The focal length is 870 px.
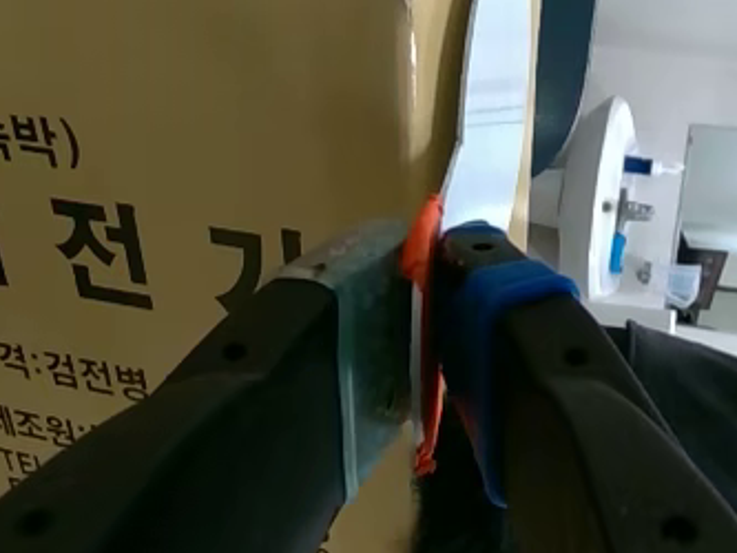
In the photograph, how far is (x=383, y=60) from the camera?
0.114 meters

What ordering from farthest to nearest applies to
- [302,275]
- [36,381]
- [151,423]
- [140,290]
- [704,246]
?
[704,246] > [36,381] > [140,290] > [302,275] > [151,423]

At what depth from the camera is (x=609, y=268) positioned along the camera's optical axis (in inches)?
96.59

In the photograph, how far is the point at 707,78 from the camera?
2.462 m

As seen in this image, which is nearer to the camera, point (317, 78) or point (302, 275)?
point (302, 275)

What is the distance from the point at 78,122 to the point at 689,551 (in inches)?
4.34

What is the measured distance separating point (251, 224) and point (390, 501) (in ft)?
0.181

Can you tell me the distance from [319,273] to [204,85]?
42mm

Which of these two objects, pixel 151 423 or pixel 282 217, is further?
pixel 282 217

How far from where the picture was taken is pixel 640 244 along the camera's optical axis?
2.495 m

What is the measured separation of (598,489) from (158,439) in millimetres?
34

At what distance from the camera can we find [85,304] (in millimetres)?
157

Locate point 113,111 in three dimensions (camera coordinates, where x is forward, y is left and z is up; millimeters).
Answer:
(133, 37, 24)

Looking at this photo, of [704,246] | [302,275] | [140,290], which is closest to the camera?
[302,275]

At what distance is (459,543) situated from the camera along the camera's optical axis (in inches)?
6.40

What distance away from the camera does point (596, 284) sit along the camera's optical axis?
91.90 inches

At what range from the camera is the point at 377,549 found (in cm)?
16.3

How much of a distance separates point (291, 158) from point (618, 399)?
0.223 ft

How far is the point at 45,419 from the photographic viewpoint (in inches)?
7.01

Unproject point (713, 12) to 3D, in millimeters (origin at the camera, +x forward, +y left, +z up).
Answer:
(2201, -928, 717)

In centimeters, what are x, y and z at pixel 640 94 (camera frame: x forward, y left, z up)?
(253.1, -82.5, 55.6)

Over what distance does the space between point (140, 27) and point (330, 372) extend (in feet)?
0.199

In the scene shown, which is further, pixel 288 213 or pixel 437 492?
pixel 437 492
